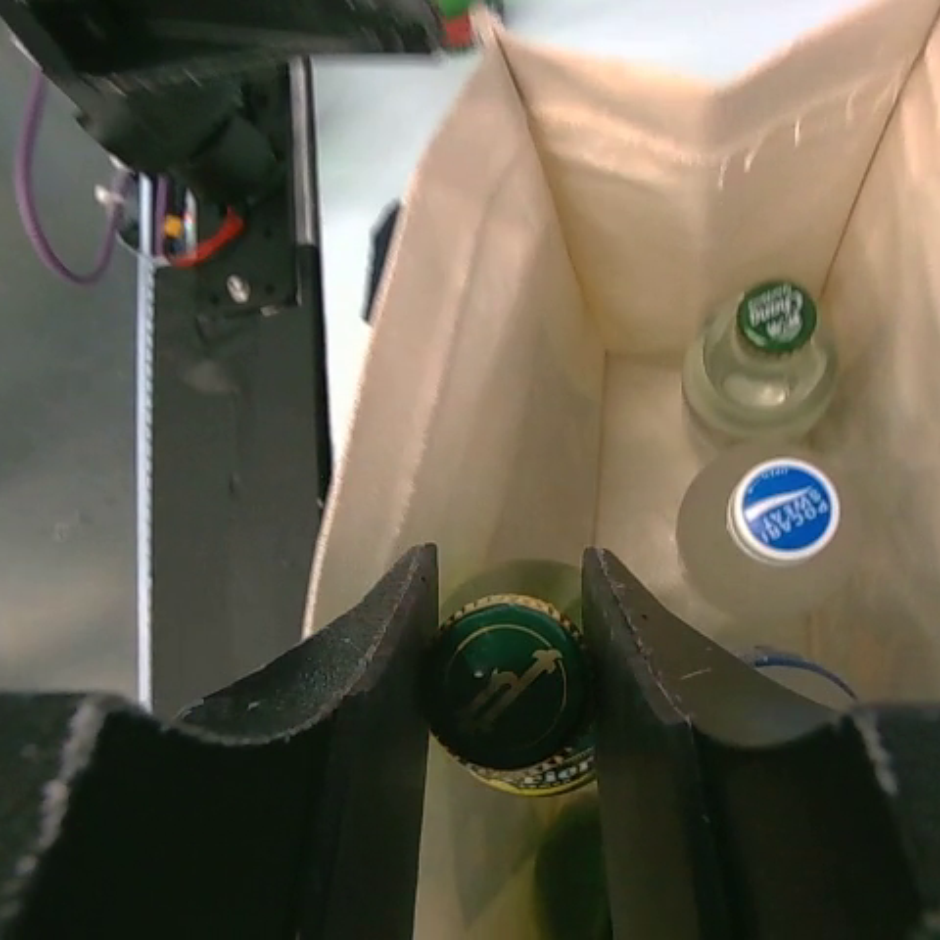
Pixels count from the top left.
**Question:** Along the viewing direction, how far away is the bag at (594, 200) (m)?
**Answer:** It's roughly 0.270 m from the lens.

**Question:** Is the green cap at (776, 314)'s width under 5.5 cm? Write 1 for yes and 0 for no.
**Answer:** 1

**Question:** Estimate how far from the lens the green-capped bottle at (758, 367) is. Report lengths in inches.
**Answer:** About 11.0 in from the camera.

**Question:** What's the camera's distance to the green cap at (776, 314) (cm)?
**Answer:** 26.6 cm.

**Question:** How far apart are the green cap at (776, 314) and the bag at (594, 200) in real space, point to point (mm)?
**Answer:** Estimated: 75 mm.

